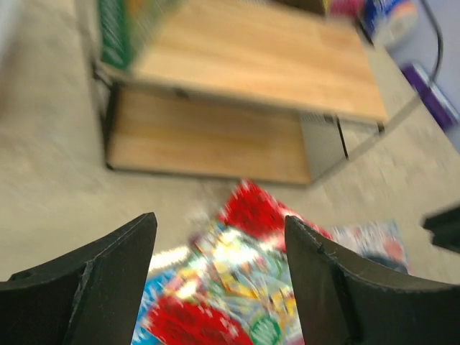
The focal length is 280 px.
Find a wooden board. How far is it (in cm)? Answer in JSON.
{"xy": [167, 134], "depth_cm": 38.5}
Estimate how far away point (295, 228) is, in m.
0.123
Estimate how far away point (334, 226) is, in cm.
42.3
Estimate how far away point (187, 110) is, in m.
0.412
